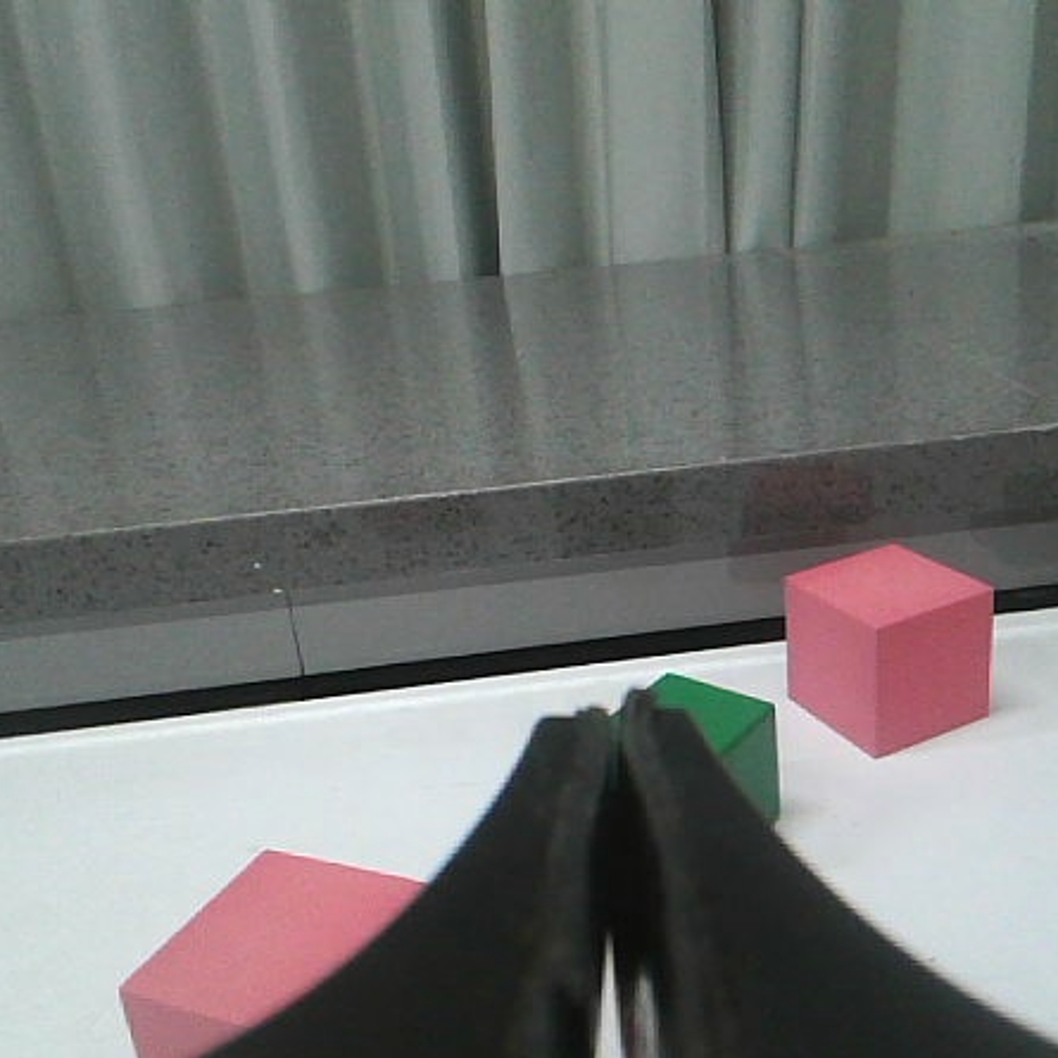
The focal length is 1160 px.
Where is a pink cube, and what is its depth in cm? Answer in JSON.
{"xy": [890, 628], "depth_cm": 45.2}
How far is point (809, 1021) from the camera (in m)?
0.065
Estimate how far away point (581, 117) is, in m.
1.120
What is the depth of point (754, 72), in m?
1.087
